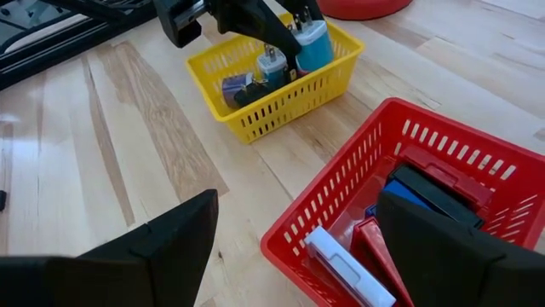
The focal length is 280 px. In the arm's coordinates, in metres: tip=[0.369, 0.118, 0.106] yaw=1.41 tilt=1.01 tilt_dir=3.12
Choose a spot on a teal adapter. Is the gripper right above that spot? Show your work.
Teal adapter: pixel (314, 42)
Going straight down, the gripper lands at: (319, 271)
Gap right in the picture ≈ 0.017 m
Gap up in the picture ≈ 0.171 m
Picture right, in the arm's axes = (cos(yaw), sin(yaw)) = (cos(1.41), sin(1.41)) = (0.160, 0.987)
Picture up, in the arm's axes = (-sin(yaw), cos(yaw)) = (-0.987, 0.160)
Move = gap right * picture right + gap up * picture up = 0.017 * (0.160, 0.987) + 0.171 * (-0.987, 0.160) = (-0.166, 0.044) m
Target = tip + move = (0.369, 0.118) + (-0.166, 0.044) = (0.203, 0.162) m
Distance to move = sqrt((-0.166)^2 + 0.044^2) = 0.172 m
Lined up (within 0.02 m)? 0.172 >= 0.02, so no
